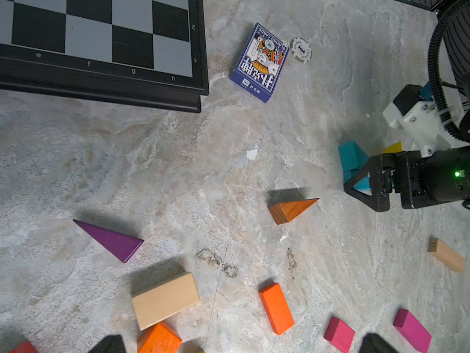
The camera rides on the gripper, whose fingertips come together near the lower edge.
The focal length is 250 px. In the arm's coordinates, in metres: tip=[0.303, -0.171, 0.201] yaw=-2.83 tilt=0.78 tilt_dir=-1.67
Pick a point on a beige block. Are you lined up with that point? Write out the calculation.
Beige block: at (165, 300)
Spot straight below the gripper: (176, 297)
Offset right in the picture ≈ -0.010 m
Offset up in the picture ≈ -0.002 m
Picture right, in the arm's axes = (cos(yaw), sin(yaw)) = (cos(-2.83), sin(-2.83)) = (-0.952, -0.307)
Picture up, in the arm's axes = (-sin(yaw), cos(yaw)) = (0.307, -0.952)
Move = offset right * picture right + offset up * picture up = -0.010 * (-0.952, -0.307) + (-0.002) * (0.307, -0.952) = (0.009, 0.005) m
Goal = tip + move = (0.303, -0.171) + (0.009, 0.005) = (0.312, -0.166) m
Distance to move = sqrt(0.009^2 + 0.005^2) = 0.010 m
Lined up (within 0.02 m)? 0.010 < 0.02, so yes
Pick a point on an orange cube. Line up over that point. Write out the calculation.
Orange cube: at (159, 346)
Spot straight below the gripper: (176, 297)
Offset right in the picture ≈ -0.013 m
Offset up in the picture ≈ -0.039 m
Picture right, in the arm's axes = (cos(yaw), sin(yaw)) = (cos(-2.83), sin(-2.83)) = (-0.952, -0.307)
Picture up, in the arm's axes = (-sin(yaw), cos(yaw)) = (0.307, -0.952)
Move = offset right * picture right + offset up * picture up = -0.013 * (-0.952, -0.307) + (-0.039) * (0.307, -0.952) = (0.000, 0.041) m
Goal = tip + move = (0.303, -0.171) + (0.000, 0.041) = (0.303, -0.130) m
Distance to move = sqrt(0.000^2 + 0.041^2) = 0.041 m
Lined up to begin with (within 0.02 m)? 0.041 >= 0.02, so no
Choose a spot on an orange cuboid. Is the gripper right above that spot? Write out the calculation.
Orange cuboid: at (276, 309)
Spot straight below the gripper: (176, 297)
Offset right in the picture ≈ 0.119 m
Offset up in the picture ≈ -0.018 m
Picture right, in the arm's axes = (cos(yaw), sin(yaw)) = (cos(-2.83), sin(-2.83)) = (-0.952, -0.307)
Picture up, in the arm's axes = (-sin(yaw), cos(yaw)) = (0.307, -0.952)
Move = offset right * picture right + offset up * picture up = 0.119 * (-0.952, -0.307) + (-0.018) * (0.307, -0.952) = (-0.119, -0.019) m
Goal = tip + move = (0.303, -0.171) + (-0.119, -0.019) = (0.184, -0.190) m
Distance to move = sqrt((-0.119)^2 + (-0.019)^2) = 0.121 m
Lined up (within 0.02 m)? 0.121 >= 0.02, so no
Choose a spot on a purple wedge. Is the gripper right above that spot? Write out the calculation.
Purple wedge: at (111, 239)
Spot straight below the gripper: (176, 297)
Offset right in the picture ≈ -0.061 m
Offset up in the picture ≈ 0.049 m
Picture right, in the arm's axes = (cos(yaw), sin(yaw)) = (cos(-2.83), sin(-2.83)) = (-0.952, -0.307)
Picture up, in the arm's axes = (-sin(yaw), cos(yaw)) = (0.307, -0.952)
Move = offset right * picture right + offset up * picture up = -0.061 * (-0.952, -0.307) + 0.049 * (0.307, -0.952) = (0.073, -0.028) m
Goal = tip + move = (0.303, -0.171) + (0.073, -0.028) = (0.376, -0.199) m
Distance to move = sqrt(0.073^2 + (-0.028)^2) = 0.078 m
Lined up (within 0.02 m)? 0.078 >= 0.02, so no
